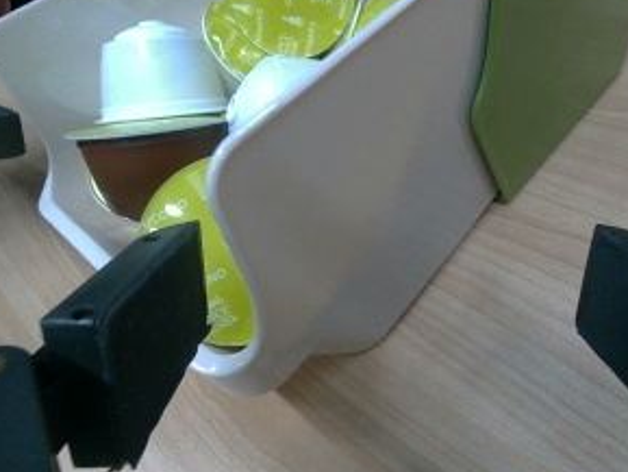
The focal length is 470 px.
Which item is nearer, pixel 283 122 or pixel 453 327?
pixel 283 122

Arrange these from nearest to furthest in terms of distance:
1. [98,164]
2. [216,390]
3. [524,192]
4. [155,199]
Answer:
[155,199] → [98,164] → [216,390] → [524,192]

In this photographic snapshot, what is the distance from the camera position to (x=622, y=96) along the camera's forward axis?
231 mm

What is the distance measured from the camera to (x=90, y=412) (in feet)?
0.207

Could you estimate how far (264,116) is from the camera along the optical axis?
0.087 m

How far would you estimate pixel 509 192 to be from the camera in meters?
0.197

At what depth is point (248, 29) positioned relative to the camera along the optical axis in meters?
0.184

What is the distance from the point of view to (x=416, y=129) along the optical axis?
0.132 meters

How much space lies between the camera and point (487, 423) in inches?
5.87

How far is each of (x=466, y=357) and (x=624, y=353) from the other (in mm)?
91

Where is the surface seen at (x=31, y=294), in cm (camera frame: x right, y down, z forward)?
(-14.0, 2.9, 24.3)

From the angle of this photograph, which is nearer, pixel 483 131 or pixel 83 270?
pixel 483 131

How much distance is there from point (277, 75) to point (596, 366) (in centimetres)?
14.1

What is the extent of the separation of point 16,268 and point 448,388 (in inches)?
9.01

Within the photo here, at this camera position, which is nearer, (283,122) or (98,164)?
(283,122)

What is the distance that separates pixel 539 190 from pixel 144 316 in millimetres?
188

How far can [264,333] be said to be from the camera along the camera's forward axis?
121mm

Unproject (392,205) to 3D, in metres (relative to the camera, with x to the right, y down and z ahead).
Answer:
(0.024, -0.009, 0.141)

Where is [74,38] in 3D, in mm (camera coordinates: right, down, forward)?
(-88, -73, 178)

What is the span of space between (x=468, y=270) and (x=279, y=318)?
96 millimetres

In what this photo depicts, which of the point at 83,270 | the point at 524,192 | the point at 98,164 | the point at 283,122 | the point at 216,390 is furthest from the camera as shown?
the point at 83,270

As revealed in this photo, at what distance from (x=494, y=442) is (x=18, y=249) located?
259 millimetres

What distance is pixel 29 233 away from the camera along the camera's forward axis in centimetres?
27.6
